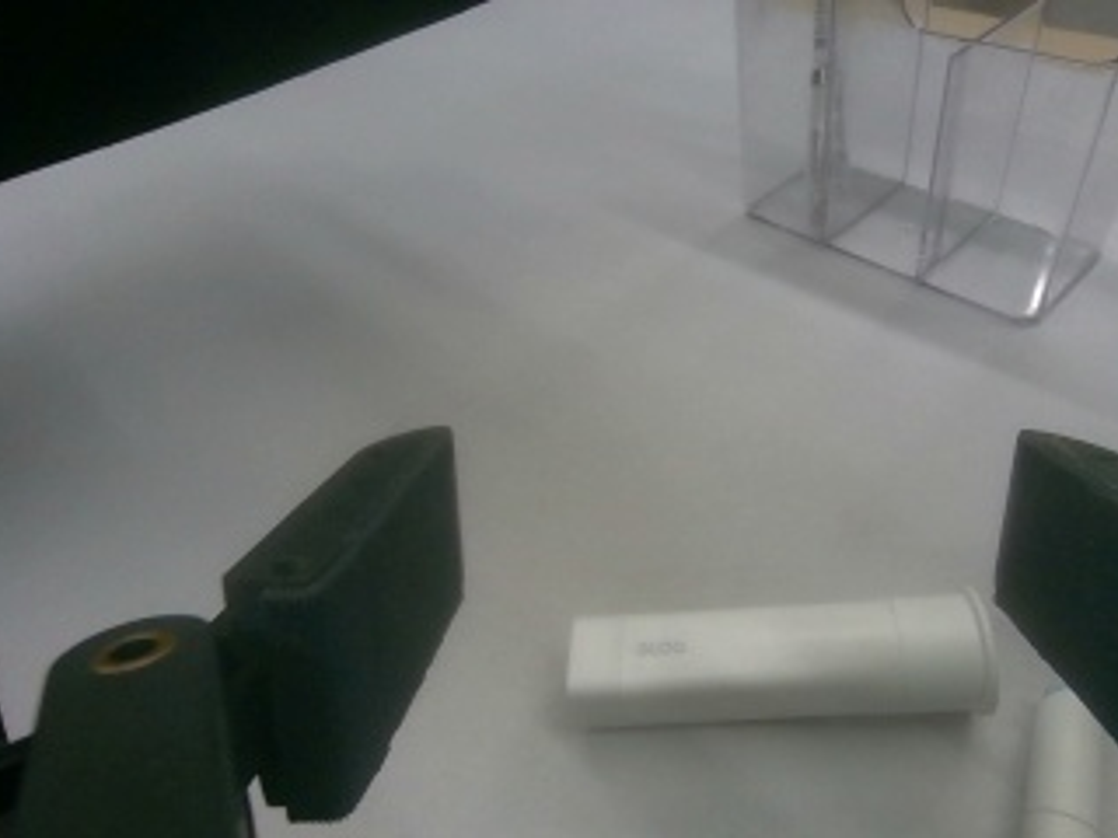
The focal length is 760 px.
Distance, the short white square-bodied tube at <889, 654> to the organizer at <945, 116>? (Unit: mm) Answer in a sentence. It's about 162mm.
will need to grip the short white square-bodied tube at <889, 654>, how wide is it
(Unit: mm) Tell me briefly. Just about 22mm.
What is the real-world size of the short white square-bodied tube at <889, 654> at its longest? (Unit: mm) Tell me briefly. About 86mm.
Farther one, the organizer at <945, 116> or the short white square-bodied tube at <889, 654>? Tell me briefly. Looks like the organizer.
